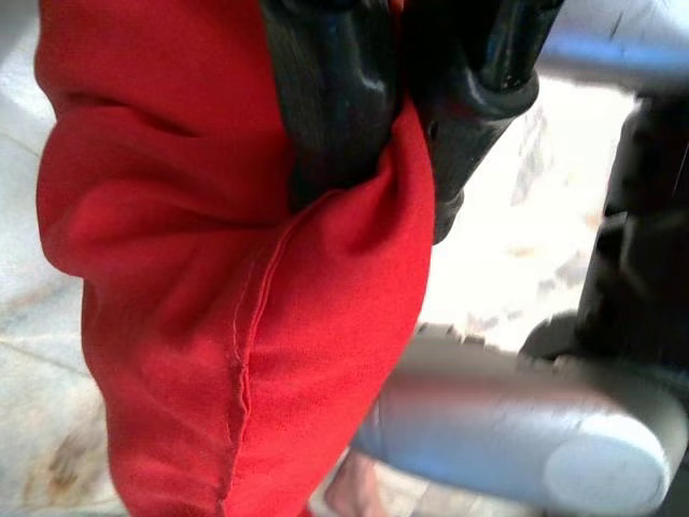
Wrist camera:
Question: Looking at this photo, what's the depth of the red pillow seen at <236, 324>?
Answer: I'd estimate 70 millimeters.

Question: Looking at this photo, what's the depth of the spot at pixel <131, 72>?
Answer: I'd estimate 100 millimeters.

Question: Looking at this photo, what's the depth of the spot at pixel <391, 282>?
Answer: I'd estimate 64 millimeters.

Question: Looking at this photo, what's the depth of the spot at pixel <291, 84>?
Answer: I'd estimate 58 millimeters.

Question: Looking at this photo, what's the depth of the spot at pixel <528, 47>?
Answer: I'd estimate 54 millimeters.

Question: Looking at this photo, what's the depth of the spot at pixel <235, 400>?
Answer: I'd estimate 75 millimeters.

